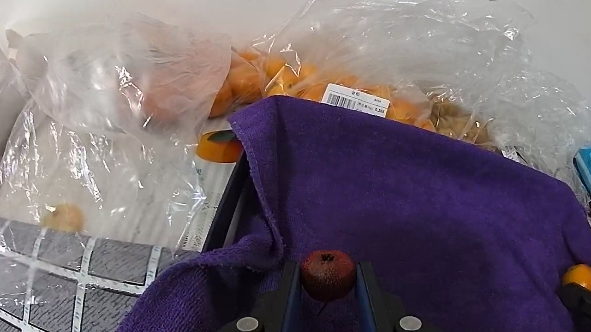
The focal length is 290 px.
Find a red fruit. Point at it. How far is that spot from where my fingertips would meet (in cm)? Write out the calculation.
Where the fingertips would meet: pixel (327, 271), depth: about 13.1 cm
Red fruit: pixel (327, 272), depth: about 11.1 cm
Ahead = object depth - fingertip depth = 11.1 - 13.1 = -2.0 cm
Right of the fingertips: about 0.0 cm
Down from the fingertips: about -0.5 cm
Distance = sqrt(ahead^2 + right^2 + down^2) = sqrt((-2.0)^2 + 0.0^2 + (-0.5)^2) = 2.1 cm
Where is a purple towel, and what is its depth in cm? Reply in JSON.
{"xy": [466, 232], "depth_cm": 19.5}
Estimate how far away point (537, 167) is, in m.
0.264
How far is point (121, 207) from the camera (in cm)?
13.4
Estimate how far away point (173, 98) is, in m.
0.162
